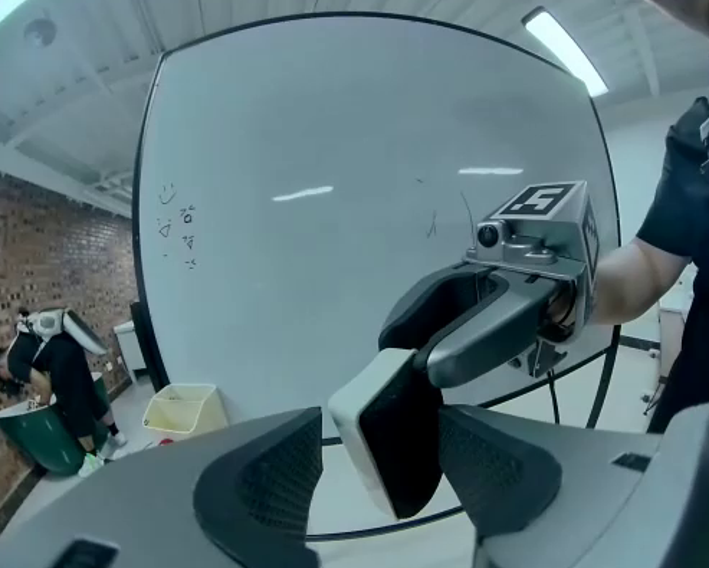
<question>how far the surface at (294, 105) from the surface at (511, 262)
Report lengths in millimetres.</question>
<answer>399 millimeters.</answer>
<question>From where this photo was taken, how far away is the surface at (261, 429), in millimetres?</question>
<answer>65 millimeters.</answer>
<question>How far away from the viewer does the surface at (511, 262) sit, in millimetres?</question>
<answer>133 millimeters.</answer>
<question>Of the surface at (545, 245) and the surface at (491, 250), which sits deeper in the scene?</question>
<answer>The surface at (491, 250).</answer>
<question>Say the depth of the surface at (522, 163). Report lengths in millimetres.</question>
<answer>332 millimeters.</answer>
